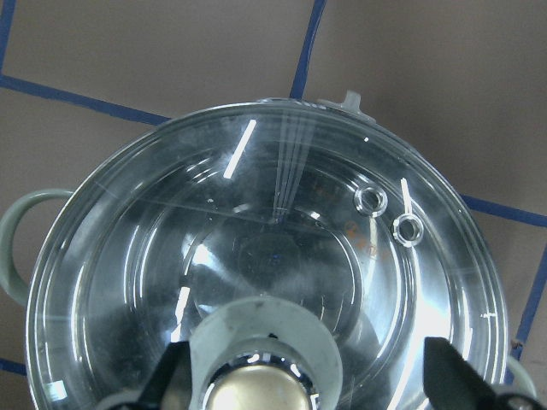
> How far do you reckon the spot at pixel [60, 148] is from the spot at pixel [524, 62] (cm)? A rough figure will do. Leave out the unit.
38
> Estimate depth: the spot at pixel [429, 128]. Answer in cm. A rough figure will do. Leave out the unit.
32
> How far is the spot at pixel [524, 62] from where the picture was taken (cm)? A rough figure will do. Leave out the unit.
32
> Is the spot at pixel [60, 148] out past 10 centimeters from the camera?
Yes
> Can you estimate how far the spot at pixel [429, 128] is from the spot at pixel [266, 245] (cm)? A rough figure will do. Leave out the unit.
16
